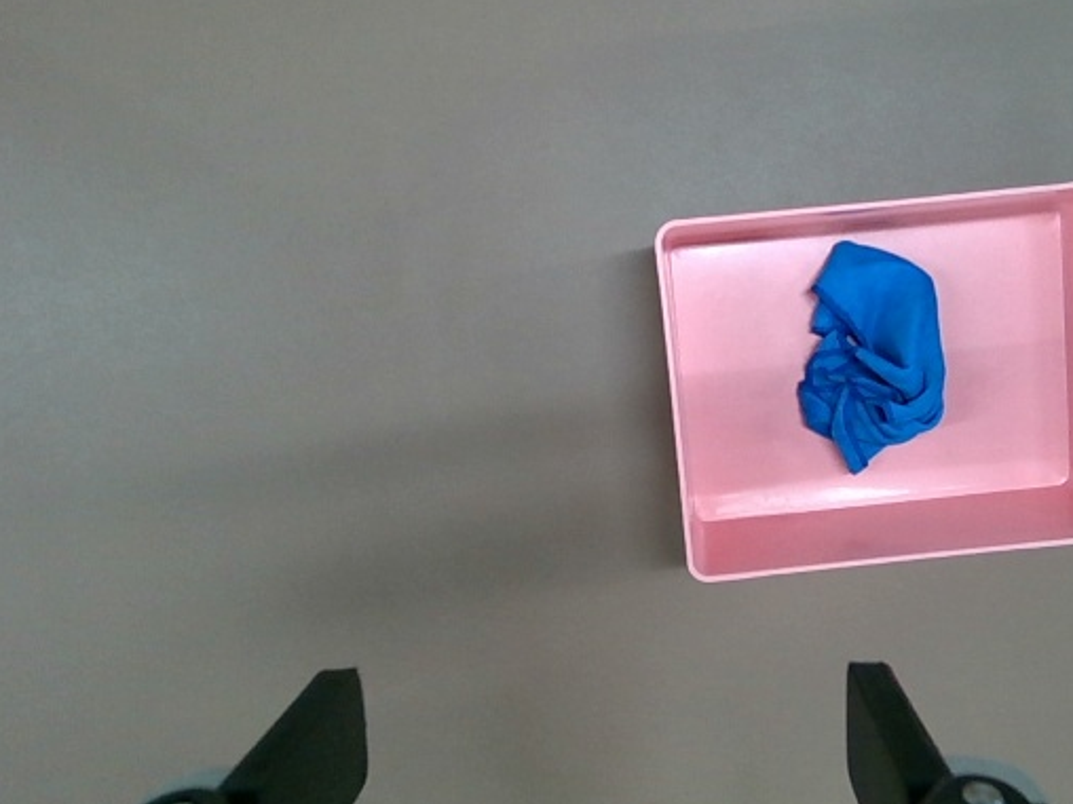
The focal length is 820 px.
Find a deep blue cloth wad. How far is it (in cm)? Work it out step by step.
Pixel: (873, 389)
Opposite edges: (861, 470), (890, 255)
Apparent size = √((890 - 861)² + (470 - 255)²) = 217 px
Physical size ≈ 16.2 cm
Depth = focal length · physical size / apparent size = 820 · 16.2 / 217 = 61.2 cm
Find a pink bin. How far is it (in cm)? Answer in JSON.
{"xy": [1042, 454], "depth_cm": 64.1}
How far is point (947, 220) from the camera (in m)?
0.61
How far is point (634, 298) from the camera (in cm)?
62.4
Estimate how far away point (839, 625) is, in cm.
66.1
